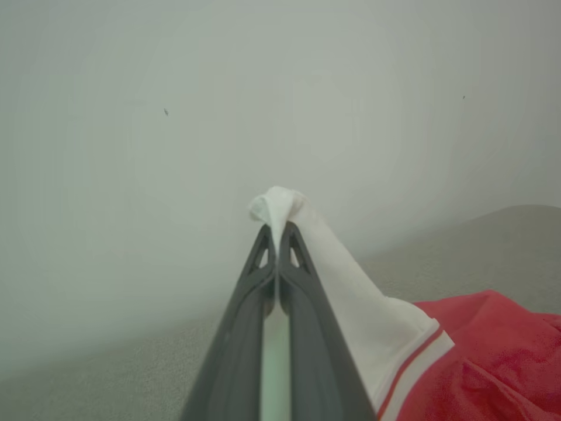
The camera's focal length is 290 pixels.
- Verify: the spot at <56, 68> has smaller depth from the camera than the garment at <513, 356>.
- No.
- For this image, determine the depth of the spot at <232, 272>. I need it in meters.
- About 0.512 meters.
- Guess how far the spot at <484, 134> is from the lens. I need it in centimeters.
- About 63.7 centimeters.
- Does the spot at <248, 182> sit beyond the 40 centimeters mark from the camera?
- Yes.
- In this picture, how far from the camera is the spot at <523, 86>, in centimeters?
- About 64.3 centimeters.
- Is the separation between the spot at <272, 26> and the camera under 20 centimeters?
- No.
